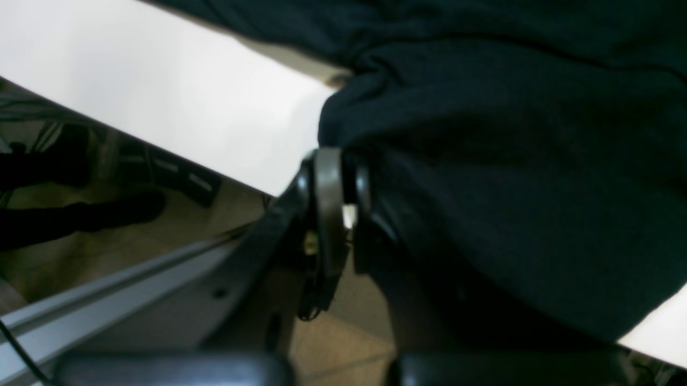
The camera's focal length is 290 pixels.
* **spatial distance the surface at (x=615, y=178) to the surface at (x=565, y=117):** 3.5 cm
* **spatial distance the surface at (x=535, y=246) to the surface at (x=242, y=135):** 15.5 cm
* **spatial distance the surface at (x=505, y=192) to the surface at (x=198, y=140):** 16.2 cm
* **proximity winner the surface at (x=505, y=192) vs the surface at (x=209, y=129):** The surface at (x=505, y=192)
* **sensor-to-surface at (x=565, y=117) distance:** 12.5 cm
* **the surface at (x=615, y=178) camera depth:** 12.6 cm
